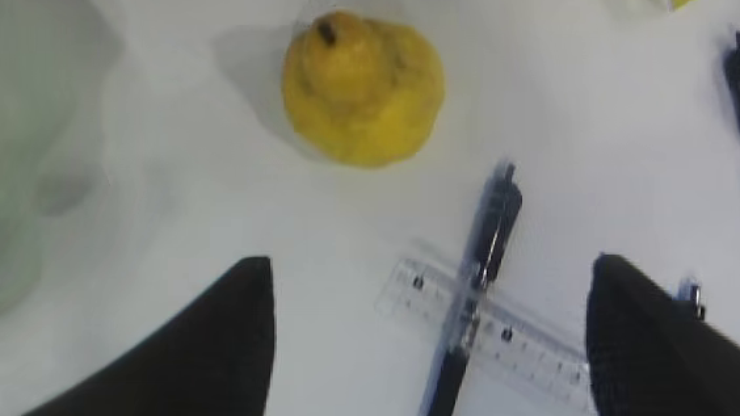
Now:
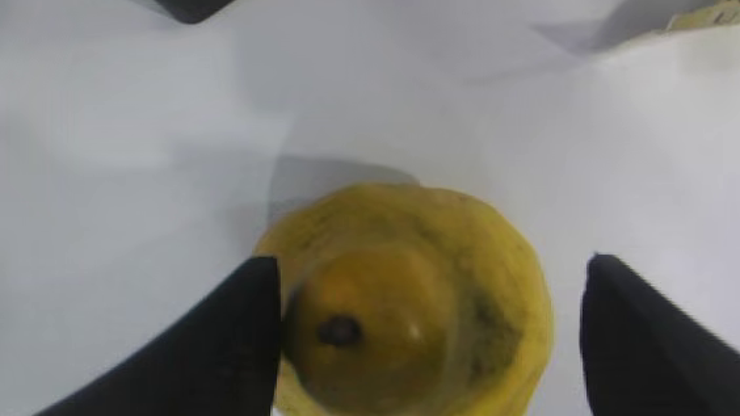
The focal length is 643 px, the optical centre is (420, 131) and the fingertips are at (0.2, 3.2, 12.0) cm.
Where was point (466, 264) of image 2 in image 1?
[391, 41]
